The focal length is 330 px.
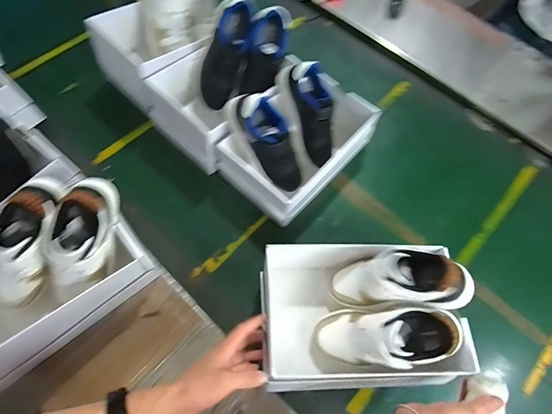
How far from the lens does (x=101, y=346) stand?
0.56 metres

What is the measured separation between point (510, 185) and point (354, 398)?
579mm

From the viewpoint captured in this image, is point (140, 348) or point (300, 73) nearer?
point (140, 348)

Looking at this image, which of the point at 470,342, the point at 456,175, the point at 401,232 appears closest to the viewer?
the point at 470,342

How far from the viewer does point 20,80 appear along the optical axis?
80.7cm

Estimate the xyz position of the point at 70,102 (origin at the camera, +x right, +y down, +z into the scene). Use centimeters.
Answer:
(-51.2, -26.0, 82.9)

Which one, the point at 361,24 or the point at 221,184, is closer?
the point at 221,184

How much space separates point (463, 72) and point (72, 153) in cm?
115.2

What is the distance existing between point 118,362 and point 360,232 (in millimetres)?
504

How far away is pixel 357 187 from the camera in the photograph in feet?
2.40

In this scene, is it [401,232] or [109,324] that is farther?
[401,232]

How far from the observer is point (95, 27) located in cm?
70.7

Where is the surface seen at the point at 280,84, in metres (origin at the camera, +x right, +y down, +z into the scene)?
(0.009, -0.250, 0.681)

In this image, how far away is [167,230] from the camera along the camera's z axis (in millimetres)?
774

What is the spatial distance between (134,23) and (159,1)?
3.76 inches

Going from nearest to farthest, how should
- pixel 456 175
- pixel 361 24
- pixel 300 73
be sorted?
pixel 300 73
pixel 456 175
pixel 361 24

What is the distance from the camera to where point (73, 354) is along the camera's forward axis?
0.56 m

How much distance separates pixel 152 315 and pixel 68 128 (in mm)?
576

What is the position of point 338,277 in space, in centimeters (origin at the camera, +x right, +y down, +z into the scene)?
(10.6, 11.9, 56.1)

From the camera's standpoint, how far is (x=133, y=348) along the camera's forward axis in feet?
1.84

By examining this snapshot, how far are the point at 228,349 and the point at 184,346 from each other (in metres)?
0.18

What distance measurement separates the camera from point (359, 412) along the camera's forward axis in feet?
1.84

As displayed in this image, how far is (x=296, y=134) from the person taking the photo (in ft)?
2.31
